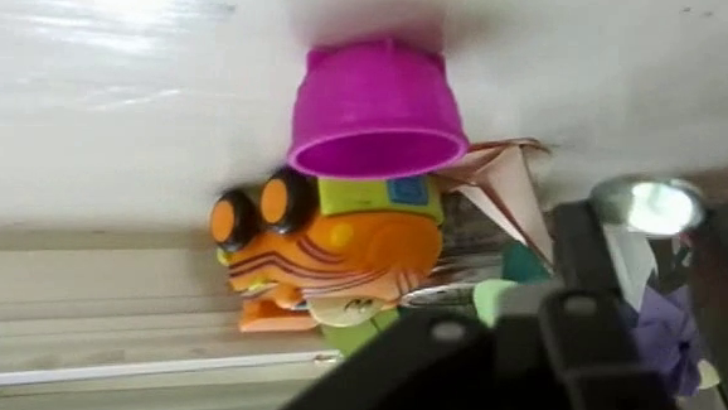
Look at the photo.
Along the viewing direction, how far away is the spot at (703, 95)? 370 mm.
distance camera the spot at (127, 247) 561 mm.
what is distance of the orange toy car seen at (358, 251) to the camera 425 mm.
